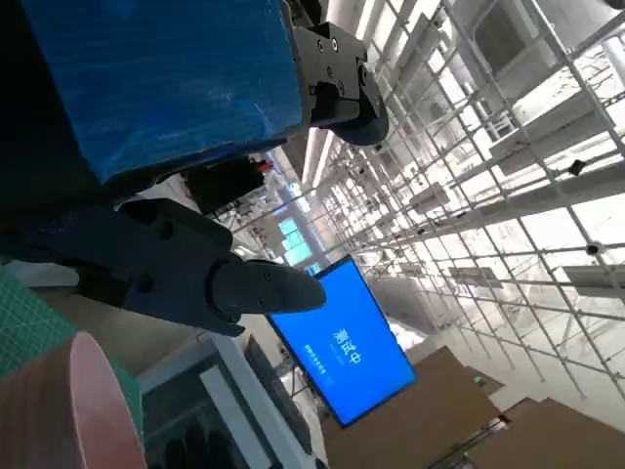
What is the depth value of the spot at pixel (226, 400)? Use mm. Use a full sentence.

The z-distance from the camera to the spot at pixel (226, 400) is 1064 millimetres.

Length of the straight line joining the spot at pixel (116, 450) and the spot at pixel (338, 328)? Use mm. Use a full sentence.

In the real scene, the spot at pixel (116, 450) and the spot at pixel (338, 328) are separated by 940 millimetres, point to point.

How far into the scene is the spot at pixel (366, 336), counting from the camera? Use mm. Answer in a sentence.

The camera's distance to the spot at pixel (366, 336) comes out to 1217 millimetres.

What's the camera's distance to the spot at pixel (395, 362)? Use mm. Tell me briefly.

The depth of the spot at pixel (395, 362) is 1244 millimetres.

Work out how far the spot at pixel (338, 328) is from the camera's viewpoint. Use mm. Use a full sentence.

In this image, the depth of the spot at pixel (338, 328) is roughly 1198 millimetres.

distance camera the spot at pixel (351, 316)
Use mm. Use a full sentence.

The camera sees the spot at pixel (351, 316) at a depth of 1200 millimetres.

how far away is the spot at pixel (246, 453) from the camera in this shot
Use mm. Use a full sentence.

The depth at the spot at pixel (246, 453) is 1060 millimetres.

